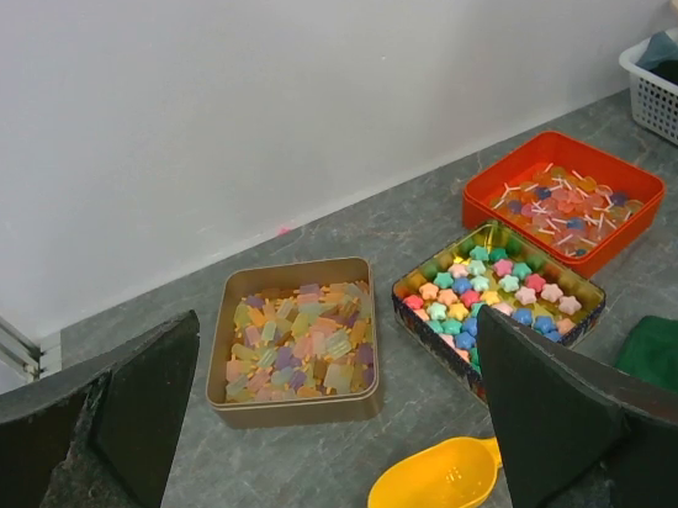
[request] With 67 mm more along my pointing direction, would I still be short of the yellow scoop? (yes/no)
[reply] no
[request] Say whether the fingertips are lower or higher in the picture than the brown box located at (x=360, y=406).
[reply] higher
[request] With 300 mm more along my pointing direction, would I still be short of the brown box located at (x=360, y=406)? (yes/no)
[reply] no
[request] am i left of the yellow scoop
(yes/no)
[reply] yes
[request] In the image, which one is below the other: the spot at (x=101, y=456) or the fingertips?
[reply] the spot at (x=101, y=456)
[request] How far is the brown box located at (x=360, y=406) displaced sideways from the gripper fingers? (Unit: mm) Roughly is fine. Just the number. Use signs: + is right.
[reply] 21
